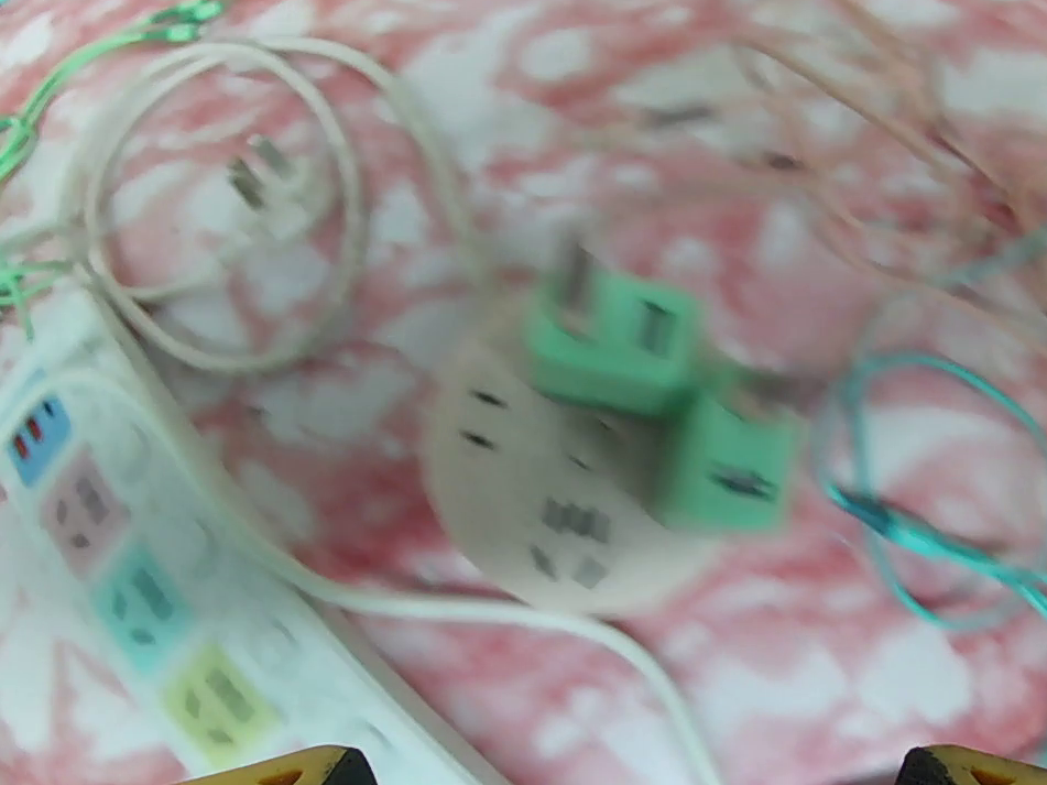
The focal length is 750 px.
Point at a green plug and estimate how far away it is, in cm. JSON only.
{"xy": [610, 339], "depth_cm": 17.6}
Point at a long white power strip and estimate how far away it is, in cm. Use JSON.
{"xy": [248, 672], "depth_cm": 19.7}
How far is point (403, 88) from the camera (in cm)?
26.6
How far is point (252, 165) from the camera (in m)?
0.227
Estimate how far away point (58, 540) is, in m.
0.197
